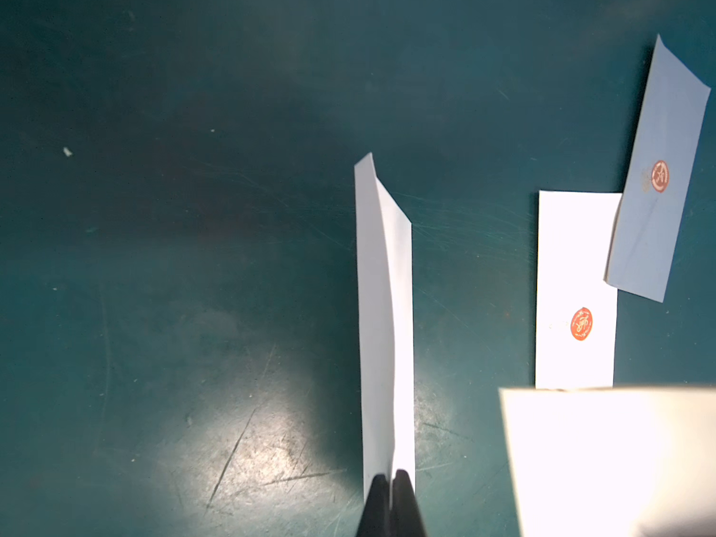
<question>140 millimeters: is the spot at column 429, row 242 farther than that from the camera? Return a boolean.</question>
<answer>true</answer>
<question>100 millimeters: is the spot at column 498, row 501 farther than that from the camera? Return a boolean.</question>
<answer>true</answer>
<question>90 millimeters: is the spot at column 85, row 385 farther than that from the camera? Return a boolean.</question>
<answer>true</answer>
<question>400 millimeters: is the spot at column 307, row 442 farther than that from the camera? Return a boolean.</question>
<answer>false</answer>
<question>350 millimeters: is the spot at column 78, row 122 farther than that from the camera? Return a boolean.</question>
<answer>false</answer>
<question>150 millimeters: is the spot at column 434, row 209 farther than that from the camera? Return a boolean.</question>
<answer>true</answer>
